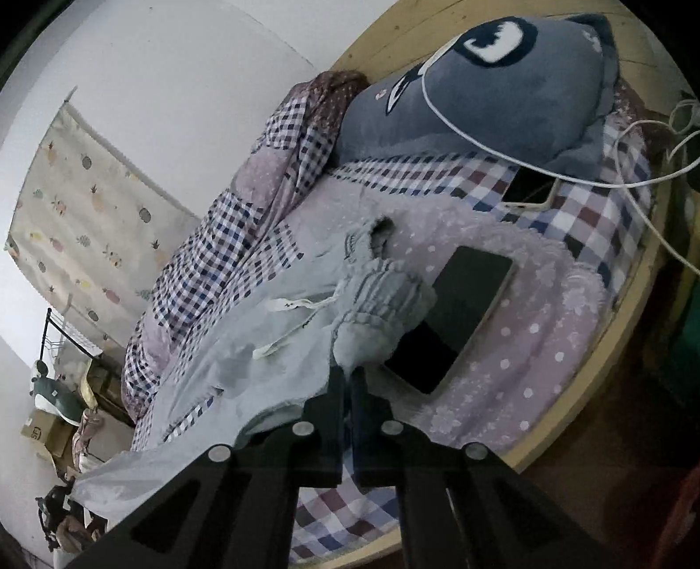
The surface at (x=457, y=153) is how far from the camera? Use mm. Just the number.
416
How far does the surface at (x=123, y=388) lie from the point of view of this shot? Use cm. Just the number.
99.0
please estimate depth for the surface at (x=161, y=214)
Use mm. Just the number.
1216
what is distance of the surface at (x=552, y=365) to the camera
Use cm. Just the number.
17.1
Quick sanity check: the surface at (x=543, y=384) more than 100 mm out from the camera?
Yes
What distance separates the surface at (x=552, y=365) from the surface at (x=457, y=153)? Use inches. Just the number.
15.1
